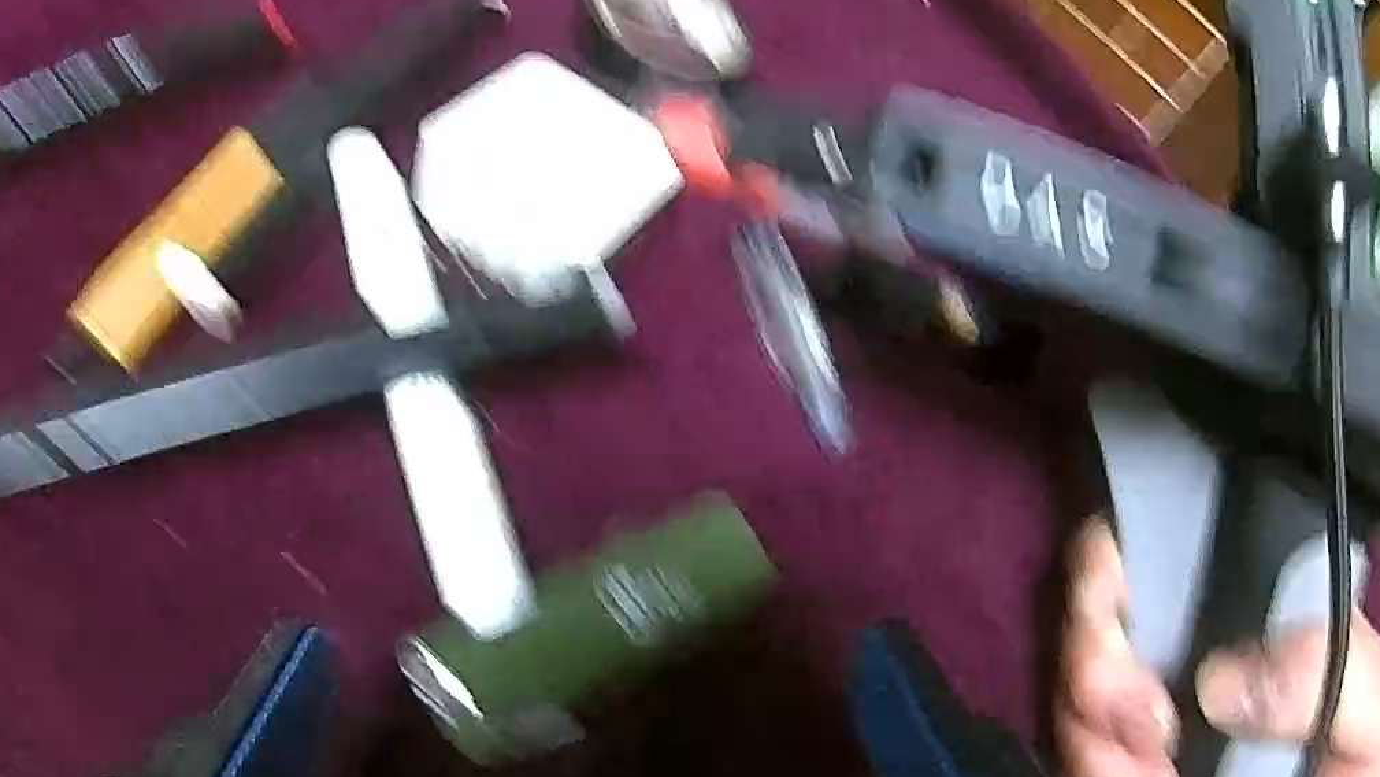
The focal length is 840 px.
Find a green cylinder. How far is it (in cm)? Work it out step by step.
Position in the image: (596, 648)
Opposite edges: (563, 567), (621, 688)
Apparent span = √((621 - 563)² + (688 - 567)²) = 134 px
Real span ≈ 2.7 cm
Distance from the camera = focal length · real span / apparent span = 840 · 2.7 / 134 = 16.9 cm
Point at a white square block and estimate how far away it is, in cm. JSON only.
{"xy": [541, 169], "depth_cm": 20.5}
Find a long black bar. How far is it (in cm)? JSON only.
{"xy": [253, 415], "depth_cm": 16.7}
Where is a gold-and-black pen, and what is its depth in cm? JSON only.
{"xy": [185, 251], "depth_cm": 17.9}
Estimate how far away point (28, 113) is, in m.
0.190
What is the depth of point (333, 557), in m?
0.168
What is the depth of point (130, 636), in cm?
14.8
